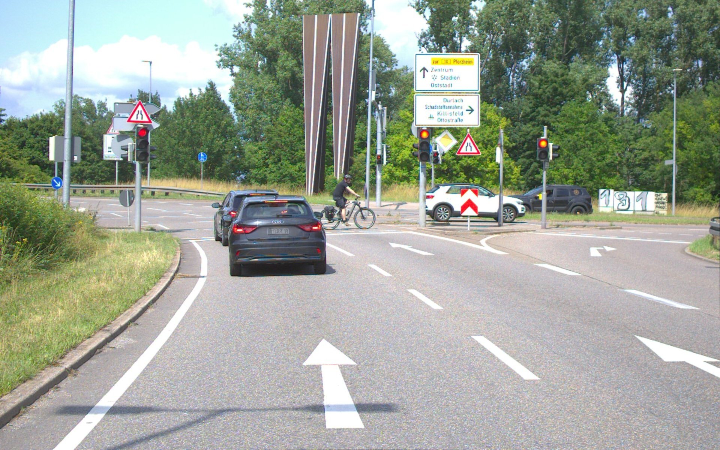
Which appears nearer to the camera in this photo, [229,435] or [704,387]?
[229,435]

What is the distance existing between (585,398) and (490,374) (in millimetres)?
1308

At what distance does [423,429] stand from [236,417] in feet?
4.32

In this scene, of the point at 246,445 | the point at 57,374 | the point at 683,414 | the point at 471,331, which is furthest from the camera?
the point at 471,331

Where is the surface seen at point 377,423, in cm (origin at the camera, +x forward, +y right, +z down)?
(842, 13, 132)

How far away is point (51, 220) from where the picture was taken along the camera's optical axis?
20.6m

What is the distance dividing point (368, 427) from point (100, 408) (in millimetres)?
1975

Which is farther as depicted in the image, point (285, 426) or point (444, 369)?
point (444, 369)

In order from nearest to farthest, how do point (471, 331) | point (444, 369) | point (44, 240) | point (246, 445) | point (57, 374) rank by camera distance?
point (246, 445), point (57, 374), point (444, 369), point (471, 331), point (44, 240)

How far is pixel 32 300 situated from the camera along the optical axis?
592 inches

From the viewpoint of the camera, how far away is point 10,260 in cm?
1726

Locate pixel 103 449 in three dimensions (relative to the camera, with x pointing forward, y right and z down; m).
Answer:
(7.54, -1.49, 1.34)

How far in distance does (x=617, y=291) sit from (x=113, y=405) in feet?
37.3

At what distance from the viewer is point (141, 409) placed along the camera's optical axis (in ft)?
29.3

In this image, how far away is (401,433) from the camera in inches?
318

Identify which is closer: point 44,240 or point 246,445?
point 246,445

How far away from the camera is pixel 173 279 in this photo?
20.6m

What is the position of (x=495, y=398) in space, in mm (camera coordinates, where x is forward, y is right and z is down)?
(9449, 1017, 1296)

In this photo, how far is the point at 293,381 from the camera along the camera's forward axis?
401 inches

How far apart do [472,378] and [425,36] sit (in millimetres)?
33640

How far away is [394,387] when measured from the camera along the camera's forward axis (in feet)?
32.9

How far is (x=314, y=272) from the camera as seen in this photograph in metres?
23.0

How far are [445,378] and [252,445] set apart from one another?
3.02 meters
